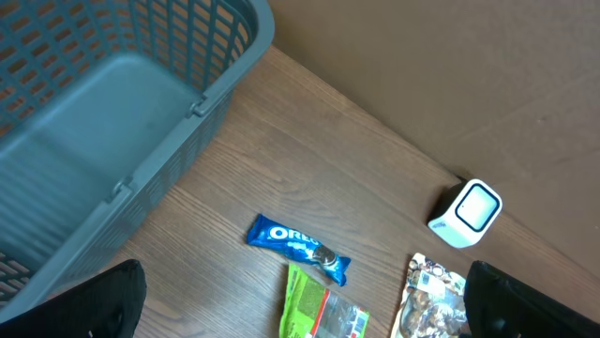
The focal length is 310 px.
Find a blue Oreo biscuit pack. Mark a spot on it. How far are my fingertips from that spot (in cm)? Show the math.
Where the fingertips would meet: pixel (299, 278), depth ~ 9.5 cm
Blue Oreo biscuit pack: pixel (272, 236), depth ~ 51.9 cm
Forward = object depth - fingertip depth = 51.9 - 9.5 = 42.4 cm
Right of the fingertips ~ -5.0 cm
Down from the fingertips ~ 7.7 cm
Straight-line distance = sqrt(forward**2 + right**2 + down**2) = sqrt(42.4**2 + (-5.0)**2 + 7.7**2) = 43.4 cm
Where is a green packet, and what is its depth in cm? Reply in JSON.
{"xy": [320, 315], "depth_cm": 49.8}
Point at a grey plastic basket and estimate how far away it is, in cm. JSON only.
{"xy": [124, 70], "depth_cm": 53.7}
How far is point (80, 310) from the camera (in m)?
0.069
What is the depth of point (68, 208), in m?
0.452
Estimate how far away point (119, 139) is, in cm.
50.2
